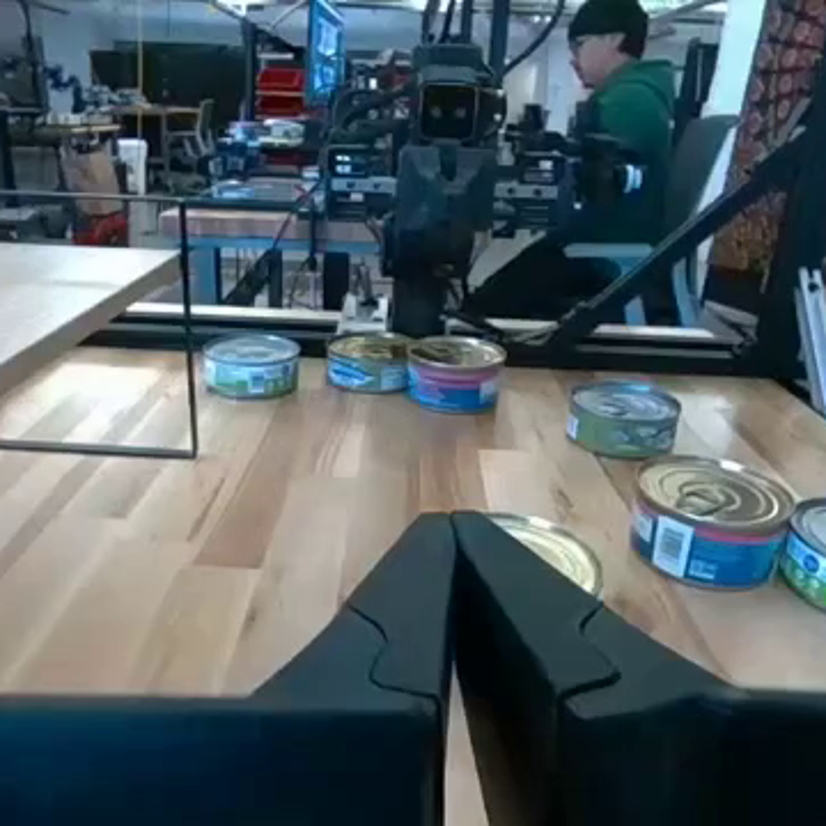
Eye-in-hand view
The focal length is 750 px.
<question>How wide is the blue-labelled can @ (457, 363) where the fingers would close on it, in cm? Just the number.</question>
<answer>7.5</answer>
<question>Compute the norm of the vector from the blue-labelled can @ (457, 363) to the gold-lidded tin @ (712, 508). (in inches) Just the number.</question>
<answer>11.3</answer>
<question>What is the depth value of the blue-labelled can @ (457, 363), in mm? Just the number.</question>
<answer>652</answer>
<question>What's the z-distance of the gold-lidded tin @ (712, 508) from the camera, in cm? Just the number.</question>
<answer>40.7</answer>
